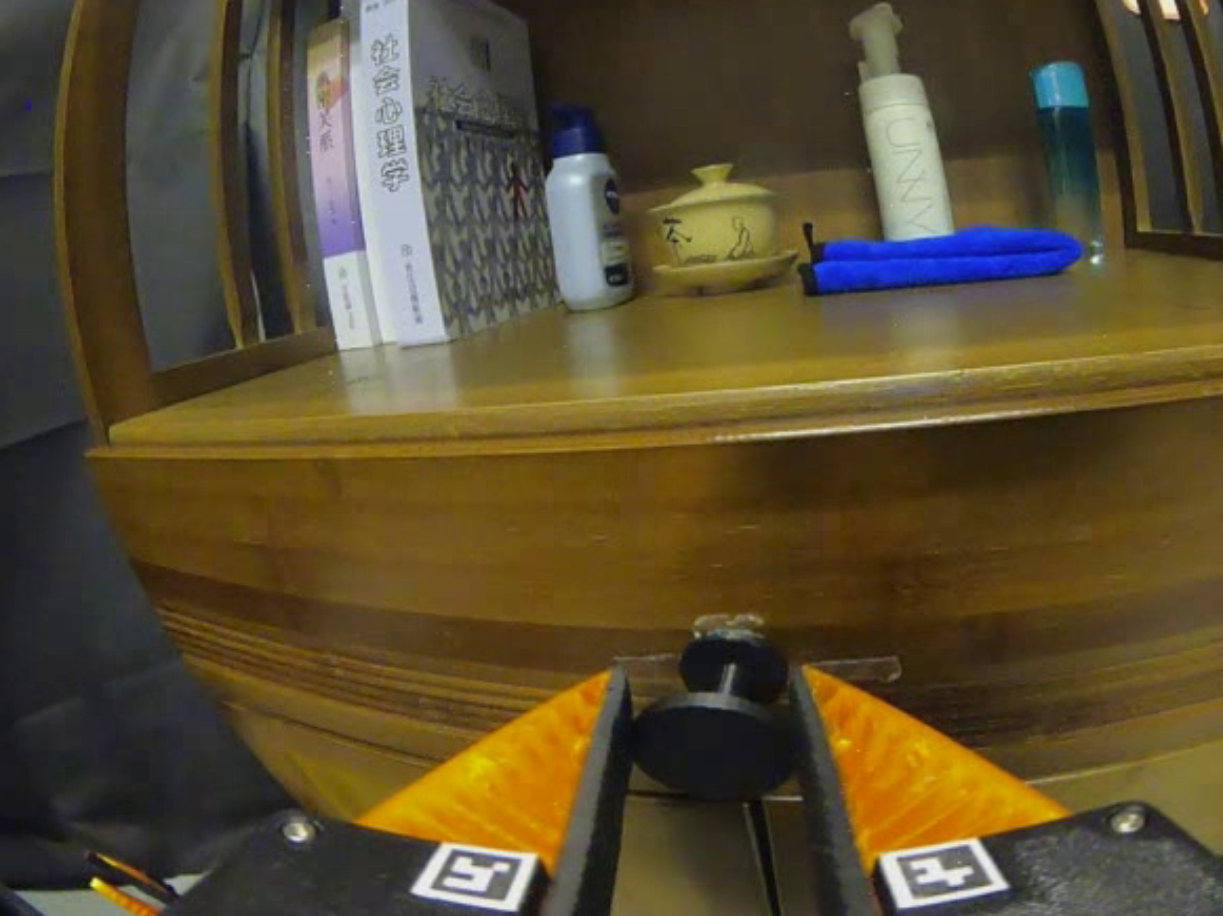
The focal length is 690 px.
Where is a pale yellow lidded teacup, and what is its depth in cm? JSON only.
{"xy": [716, 226], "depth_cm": 37.4}
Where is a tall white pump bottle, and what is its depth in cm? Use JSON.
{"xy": [901, 142], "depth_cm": 37.9}
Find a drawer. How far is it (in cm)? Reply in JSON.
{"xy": [815, 615], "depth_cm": 15.7}
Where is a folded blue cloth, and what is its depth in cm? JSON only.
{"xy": [946, 260], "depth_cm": 31.4}
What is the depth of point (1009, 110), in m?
0.436
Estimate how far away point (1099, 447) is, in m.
0.137
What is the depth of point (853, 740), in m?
0.109
